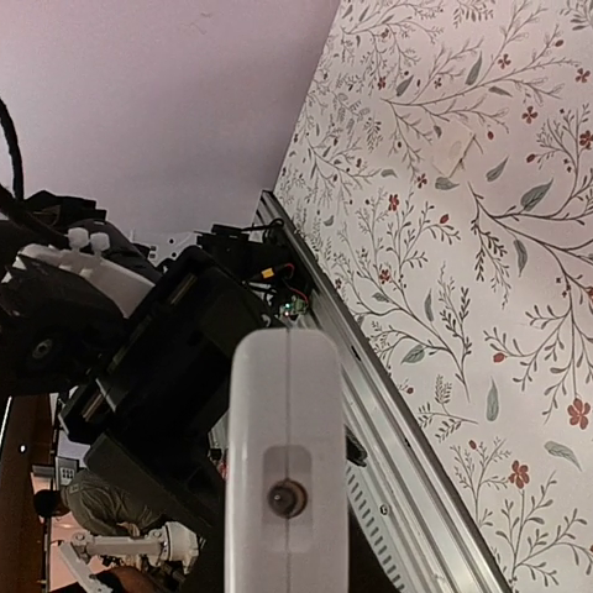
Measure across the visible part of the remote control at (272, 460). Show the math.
Real size ≈ 1.5 cm
Endpoints: (227, 460), (345, 460)
Size in the image = 345 - 227 = 118 px
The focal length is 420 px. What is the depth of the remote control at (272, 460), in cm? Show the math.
Depth = focal length · real size / size in the image = 420 · 1.5 / 118 = 5.3 cm
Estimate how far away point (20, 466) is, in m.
3.923
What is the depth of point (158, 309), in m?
0.162
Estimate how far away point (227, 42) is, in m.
0.624
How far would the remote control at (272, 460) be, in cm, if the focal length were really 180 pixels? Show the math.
Depth = focal length · real size / size in the image = 180 · 1.5 / 118 = 2.3 cm
